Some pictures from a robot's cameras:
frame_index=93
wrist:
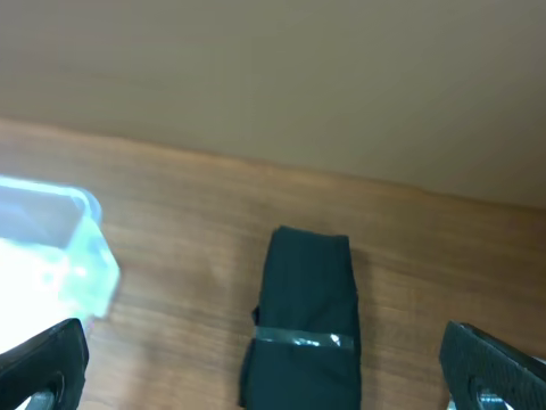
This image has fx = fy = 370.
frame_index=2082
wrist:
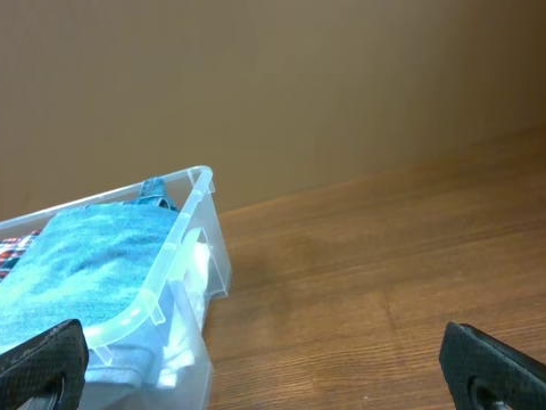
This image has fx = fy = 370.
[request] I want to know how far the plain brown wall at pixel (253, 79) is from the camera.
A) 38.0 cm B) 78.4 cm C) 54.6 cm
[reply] C
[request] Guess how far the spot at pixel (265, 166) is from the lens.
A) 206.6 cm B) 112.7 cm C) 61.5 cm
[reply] C
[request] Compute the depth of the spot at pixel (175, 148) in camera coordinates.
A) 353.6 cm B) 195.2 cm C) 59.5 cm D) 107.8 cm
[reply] C
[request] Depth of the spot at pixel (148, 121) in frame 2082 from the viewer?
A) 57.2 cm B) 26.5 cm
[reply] A
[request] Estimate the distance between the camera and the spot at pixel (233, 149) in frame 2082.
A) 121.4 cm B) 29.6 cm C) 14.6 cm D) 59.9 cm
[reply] D
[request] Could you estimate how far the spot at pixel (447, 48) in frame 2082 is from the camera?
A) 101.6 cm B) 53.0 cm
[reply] B
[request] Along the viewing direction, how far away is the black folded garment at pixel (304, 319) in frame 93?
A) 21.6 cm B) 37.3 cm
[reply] B
